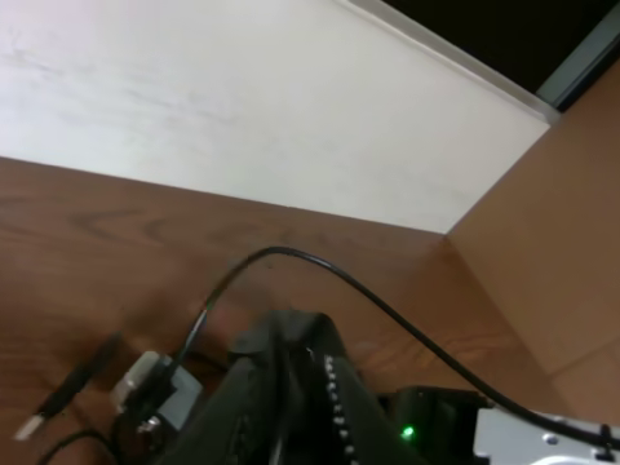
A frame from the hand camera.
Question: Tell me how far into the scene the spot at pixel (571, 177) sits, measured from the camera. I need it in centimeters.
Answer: Approximately 91.3 cm.

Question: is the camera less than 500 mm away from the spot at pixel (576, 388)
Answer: No.

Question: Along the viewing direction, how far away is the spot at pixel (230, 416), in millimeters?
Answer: Approximately 67 mm.

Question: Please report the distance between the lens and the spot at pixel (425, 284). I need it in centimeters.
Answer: Approximately 89.6 cm.

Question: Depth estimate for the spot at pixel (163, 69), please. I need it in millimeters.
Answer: Approximately 534 mm.

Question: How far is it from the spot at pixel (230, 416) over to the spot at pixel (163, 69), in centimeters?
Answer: Approximately 55.5 cm.

